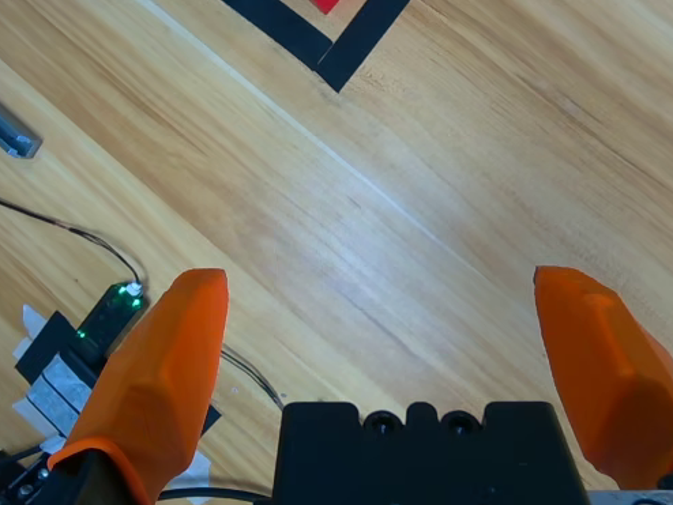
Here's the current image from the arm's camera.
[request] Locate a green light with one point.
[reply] column 81, row 334
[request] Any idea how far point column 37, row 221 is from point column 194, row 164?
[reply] About 120 millimetres, straight-line.
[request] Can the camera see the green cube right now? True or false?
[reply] False
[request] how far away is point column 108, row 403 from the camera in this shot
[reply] It's about 96 millimetres away.
